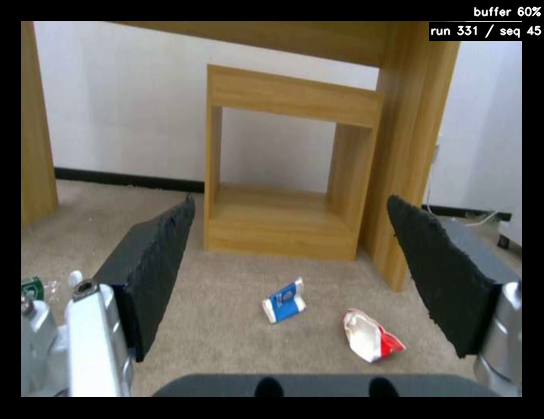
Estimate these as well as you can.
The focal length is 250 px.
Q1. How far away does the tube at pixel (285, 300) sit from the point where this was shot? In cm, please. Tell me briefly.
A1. Around 69.4 centimetres.

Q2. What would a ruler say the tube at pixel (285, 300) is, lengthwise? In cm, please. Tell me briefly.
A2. Maybe 11.3 centimetres.

